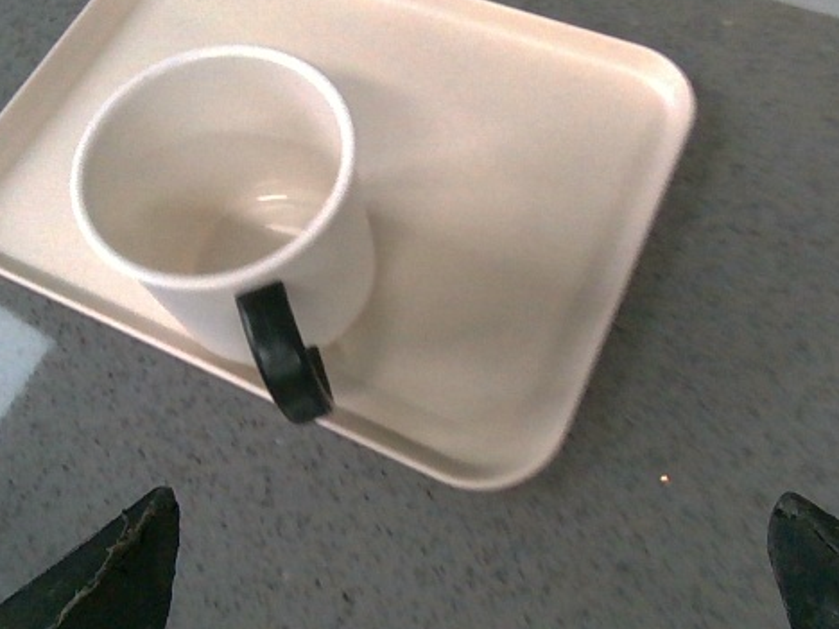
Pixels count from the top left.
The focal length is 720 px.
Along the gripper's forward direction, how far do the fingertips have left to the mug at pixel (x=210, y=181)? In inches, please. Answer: 8.7 in in the pointing direction.
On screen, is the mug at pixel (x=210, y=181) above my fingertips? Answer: Yes.
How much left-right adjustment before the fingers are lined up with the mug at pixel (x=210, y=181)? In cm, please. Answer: Should be 9.6 cm to the left.
